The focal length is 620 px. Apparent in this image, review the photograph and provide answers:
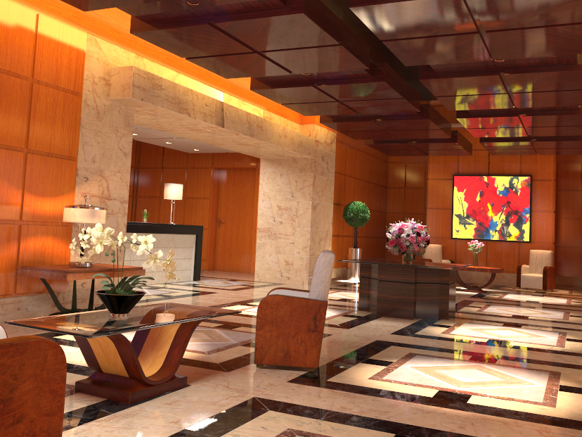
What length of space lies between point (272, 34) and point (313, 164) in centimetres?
682

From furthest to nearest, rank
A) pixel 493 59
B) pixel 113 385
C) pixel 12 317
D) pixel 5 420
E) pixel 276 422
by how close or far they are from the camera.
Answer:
pixel 493 59
pixel 12 317
pixel 113 385
pixel 276 422
pixel 5 420

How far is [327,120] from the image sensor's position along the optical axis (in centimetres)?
1217

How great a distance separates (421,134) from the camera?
13.0 metres

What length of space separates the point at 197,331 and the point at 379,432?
3445 mm

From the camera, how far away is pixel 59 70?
7.25 m

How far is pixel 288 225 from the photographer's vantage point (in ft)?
45.1

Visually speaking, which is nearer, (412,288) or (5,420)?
(5,420)

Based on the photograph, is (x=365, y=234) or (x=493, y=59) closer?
(x=493, y=59)

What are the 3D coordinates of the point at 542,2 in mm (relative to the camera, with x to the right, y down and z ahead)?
(2273, -1946, 5541)

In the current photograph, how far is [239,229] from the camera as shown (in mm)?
16161

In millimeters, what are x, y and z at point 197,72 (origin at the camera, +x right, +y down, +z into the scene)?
(-1506, -2362, 9933)

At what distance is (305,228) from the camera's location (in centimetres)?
1356

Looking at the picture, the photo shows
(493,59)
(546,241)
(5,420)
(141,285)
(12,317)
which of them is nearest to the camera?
(5,420)

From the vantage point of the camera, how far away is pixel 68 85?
7391 millimetres

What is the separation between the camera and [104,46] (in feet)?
26.2

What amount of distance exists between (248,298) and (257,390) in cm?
589

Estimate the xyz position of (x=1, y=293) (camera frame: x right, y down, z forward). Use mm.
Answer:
(-3099, 801, 6678)

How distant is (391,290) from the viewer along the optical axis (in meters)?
8.73

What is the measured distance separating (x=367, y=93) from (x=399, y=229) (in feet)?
7.01

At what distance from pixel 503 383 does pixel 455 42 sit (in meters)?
3.70

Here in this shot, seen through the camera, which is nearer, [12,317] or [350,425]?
[350,425]

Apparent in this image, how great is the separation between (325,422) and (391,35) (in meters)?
4.39
